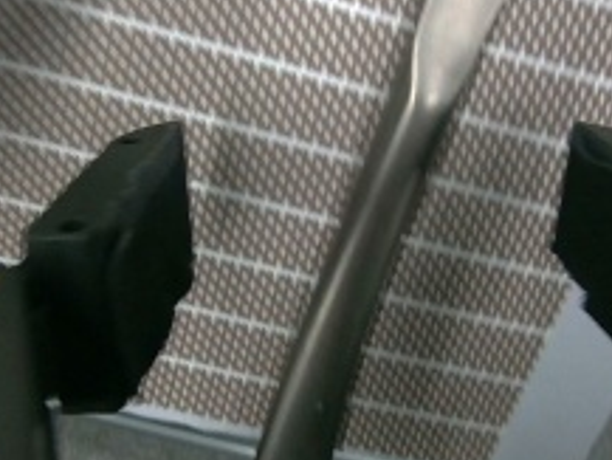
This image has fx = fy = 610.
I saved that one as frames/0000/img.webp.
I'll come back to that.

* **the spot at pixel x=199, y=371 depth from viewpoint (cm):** 13.3
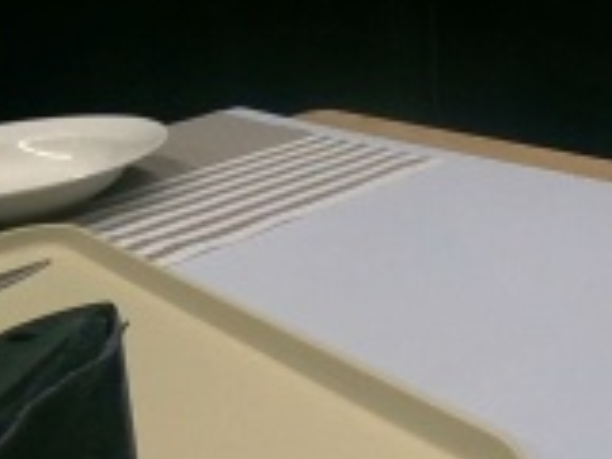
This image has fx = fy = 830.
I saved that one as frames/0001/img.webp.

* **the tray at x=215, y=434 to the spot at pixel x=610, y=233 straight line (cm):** 25.4
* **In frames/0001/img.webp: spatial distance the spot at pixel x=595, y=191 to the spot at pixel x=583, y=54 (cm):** 113.8
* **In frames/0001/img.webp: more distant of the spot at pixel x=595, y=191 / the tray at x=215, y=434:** spot at pixel x=595, y=191
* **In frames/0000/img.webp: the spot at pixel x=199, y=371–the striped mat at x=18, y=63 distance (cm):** 7.0
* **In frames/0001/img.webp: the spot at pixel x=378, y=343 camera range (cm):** 36.1
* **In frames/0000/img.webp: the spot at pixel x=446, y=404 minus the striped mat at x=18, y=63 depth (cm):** 2.6
